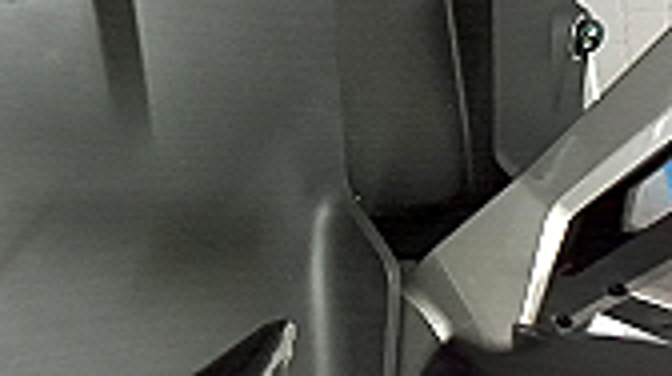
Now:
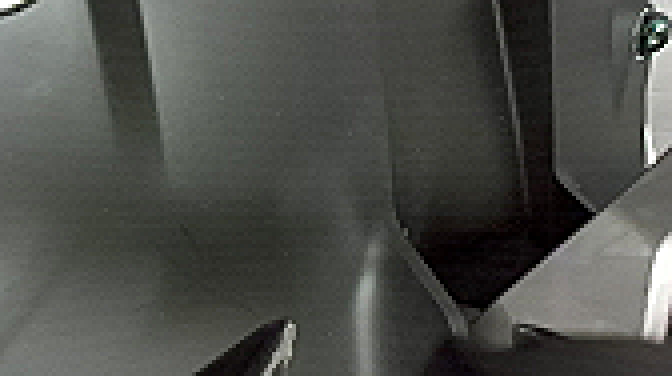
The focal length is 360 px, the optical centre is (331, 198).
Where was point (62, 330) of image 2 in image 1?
[66, 254]
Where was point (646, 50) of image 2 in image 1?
[582, 50]
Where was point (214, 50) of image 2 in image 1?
[193, 36]
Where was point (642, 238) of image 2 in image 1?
[526, 199]
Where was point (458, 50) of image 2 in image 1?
[412, 45]
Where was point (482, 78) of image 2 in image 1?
[434, 71]
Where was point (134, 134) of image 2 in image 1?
[126, 101]
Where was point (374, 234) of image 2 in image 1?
[327, 197]
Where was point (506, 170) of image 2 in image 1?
[453, 154]
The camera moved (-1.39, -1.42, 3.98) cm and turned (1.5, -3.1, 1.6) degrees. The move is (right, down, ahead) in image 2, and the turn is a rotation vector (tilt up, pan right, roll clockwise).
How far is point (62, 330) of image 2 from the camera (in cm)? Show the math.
Match in image 1: (66, 254)
Lens distortion: small
With the camera's turn undone = (66, 254) rotated by (-1.5, 3.1, -1.6) degrees = (96, 268)
Disparity in y = 268 - 330 = -62 px
Pixels from centre = 268 - 198 = 70 px
Depth = (focal length * move down - pixels from centre * move ahead) / disparity = (360 * (-1.42) - 70 * 3.98) / (-62) = (-511.2 - 278.6) / (-62) = -789.8 / (-62) = 12.7 cm
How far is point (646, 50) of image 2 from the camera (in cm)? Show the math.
Match in image 1: (582, 50)
Lens distortion: small
With the camera's turn undone = (582, 50) rotated by (-1.5, 3.1, -1.6) degrees = (605, 48)
Disparity in x = 605 - 646 = -41 px
Pixels from centre = 605 - 331 = 274 px
Depth = (focal length * move right - pixels from centre * move ahead) / disparity = (360 * (-1.39) - 274 * 3.98) / (-41) = (-500.4 - 1090.52) / (-41) = -1590.92 / (-41) = 38.8 cm
